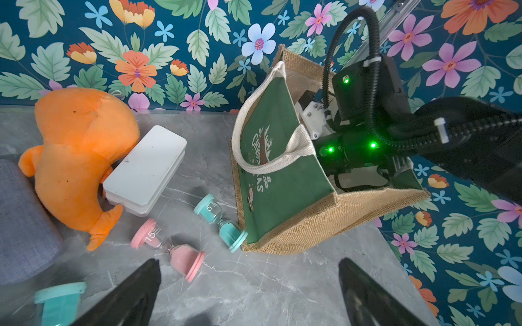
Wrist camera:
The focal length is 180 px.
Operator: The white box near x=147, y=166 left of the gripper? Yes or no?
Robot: Yes.
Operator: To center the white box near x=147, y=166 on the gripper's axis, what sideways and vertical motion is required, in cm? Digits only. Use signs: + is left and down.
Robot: [16.9, 4.9]
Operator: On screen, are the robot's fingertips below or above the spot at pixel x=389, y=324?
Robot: Above.
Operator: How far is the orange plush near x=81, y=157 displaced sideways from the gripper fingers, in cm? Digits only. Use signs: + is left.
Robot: 23.4
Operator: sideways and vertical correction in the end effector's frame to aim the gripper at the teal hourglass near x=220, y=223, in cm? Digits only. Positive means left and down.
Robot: [5.8, 15.4]
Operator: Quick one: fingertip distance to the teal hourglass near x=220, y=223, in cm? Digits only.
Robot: 25.1
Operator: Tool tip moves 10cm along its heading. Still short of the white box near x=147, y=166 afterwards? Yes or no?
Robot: Yes.
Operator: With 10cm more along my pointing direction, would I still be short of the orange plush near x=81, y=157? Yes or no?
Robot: Yes.
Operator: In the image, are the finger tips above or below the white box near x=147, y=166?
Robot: Below.
